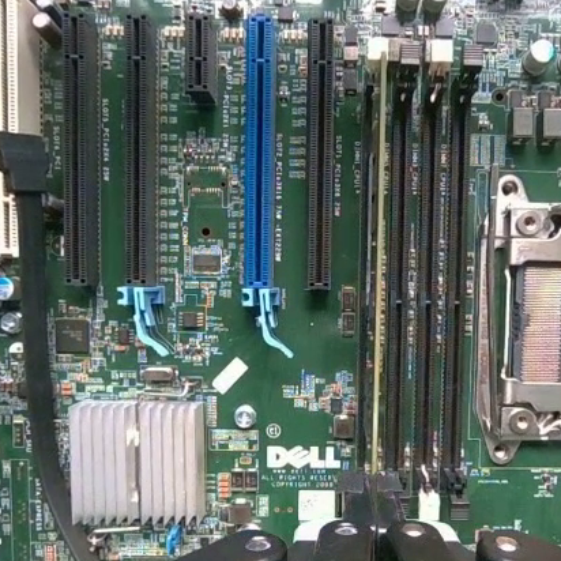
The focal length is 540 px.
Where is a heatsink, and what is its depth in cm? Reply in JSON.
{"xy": [138, 452], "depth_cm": 18.4}
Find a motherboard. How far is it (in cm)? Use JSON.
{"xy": [364, 230], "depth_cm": 18.9}
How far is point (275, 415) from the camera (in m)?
0.193
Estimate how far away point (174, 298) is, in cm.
19.0
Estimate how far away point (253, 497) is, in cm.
19.4
